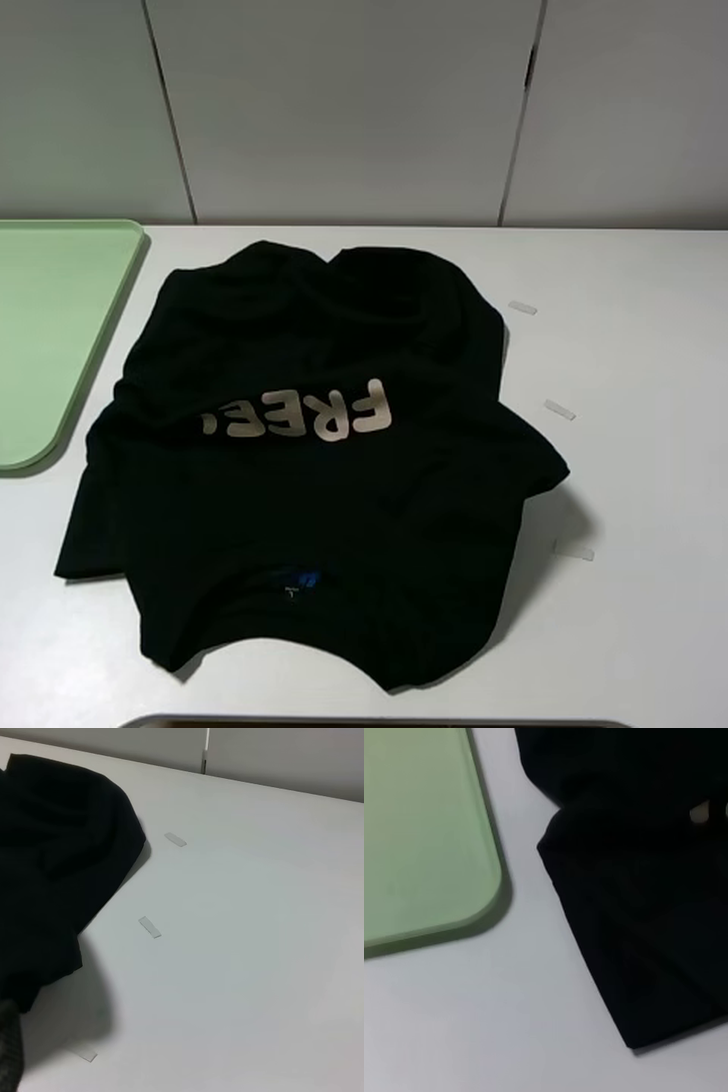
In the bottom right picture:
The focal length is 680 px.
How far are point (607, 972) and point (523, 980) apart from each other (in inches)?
1.79

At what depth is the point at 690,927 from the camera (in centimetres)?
34.6

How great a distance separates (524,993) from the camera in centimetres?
34.9

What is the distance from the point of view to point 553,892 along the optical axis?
0.380 m

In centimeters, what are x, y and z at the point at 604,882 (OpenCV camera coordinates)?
(3.0, -1.4, 35.2)

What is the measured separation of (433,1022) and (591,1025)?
0.259ft

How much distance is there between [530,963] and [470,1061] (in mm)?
60

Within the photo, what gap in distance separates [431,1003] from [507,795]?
0.464ft

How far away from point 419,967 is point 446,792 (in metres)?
0.116

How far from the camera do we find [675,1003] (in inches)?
13.07

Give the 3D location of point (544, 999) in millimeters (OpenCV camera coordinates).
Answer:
(-1, 45, 347)

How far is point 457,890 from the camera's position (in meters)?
0.378

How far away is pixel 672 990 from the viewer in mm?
335

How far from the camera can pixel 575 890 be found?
13.81 inches

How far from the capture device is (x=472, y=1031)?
1.111 feet

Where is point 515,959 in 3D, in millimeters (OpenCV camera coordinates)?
(-16, 26, 359)

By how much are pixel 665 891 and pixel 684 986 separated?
0.051 metres

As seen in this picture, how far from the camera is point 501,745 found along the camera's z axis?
438 mm
